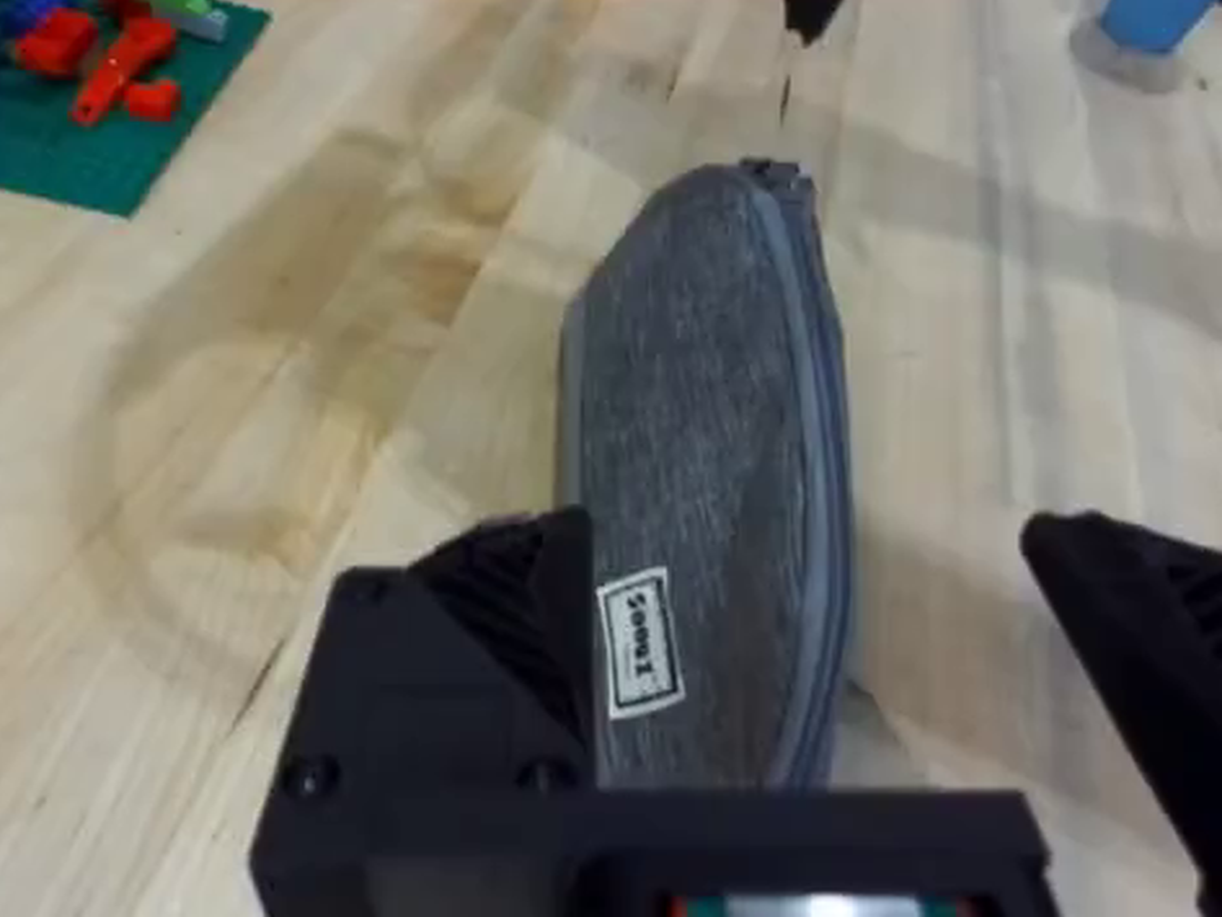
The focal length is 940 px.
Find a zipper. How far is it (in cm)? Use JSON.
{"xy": [786, 195], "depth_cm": 29.3}
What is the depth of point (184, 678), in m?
0.258
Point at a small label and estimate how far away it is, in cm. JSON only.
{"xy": [647, 683], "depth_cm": 22.9}
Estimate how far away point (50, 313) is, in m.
0.324
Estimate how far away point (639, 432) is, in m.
0.272
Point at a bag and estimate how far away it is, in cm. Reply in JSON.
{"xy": [704, 468], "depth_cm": 24.5}
